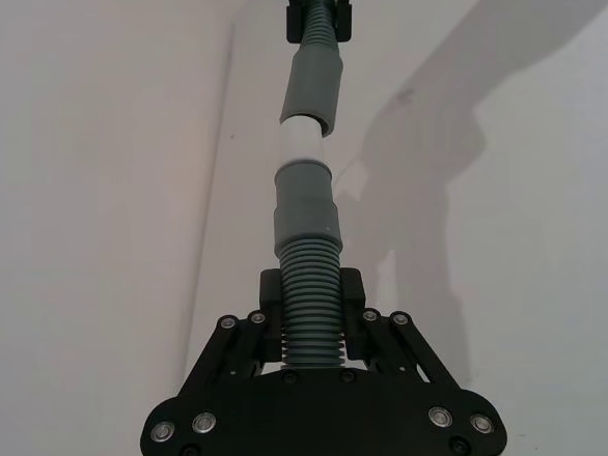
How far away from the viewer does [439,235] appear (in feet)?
0.919

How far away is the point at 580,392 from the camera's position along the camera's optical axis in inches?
7.47

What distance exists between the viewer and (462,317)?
9.43 inches

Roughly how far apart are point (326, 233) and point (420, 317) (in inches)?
4.89

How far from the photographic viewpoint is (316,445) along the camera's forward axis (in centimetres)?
9.8

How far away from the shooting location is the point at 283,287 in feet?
0.515

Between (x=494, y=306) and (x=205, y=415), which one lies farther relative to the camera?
(x=494, y=306)

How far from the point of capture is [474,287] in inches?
9.67

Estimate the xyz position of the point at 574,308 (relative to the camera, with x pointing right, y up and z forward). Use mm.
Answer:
(140, -42, 211)

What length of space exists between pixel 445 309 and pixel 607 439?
0.311ft

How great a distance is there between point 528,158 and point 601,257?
0.085 meters

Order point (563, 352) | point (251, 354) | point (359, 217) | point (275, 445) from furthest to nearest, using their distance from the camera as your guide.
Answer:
point (359, 217) → point (563, 352) → point (251, 354) → point (275, 445)

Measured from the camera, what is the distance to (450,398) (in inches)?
4.48

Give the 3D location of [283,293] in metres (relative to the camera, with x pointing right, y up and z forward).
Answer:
(-0.008, -0.025, 0.156)

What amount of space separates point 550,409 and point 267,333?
0.146m

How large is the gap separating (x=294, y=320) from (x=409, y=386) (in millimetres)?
49

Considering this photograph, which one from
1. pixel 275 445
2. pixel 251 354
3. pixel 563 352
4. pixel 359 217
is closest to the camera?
pixel 275 445

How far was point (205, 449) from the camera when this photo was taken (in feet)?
0.312

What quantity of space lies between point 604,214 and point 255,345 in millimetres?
210

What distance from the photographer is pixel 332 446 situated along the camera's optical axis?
0.323 feet

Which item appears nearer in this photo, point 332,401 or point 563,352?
point 332,401

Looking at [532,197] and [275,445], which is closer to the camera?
[275,445]

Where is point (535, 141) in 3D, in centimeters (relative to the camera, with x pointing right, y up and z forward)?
(15.7, 5.8, 27.8)
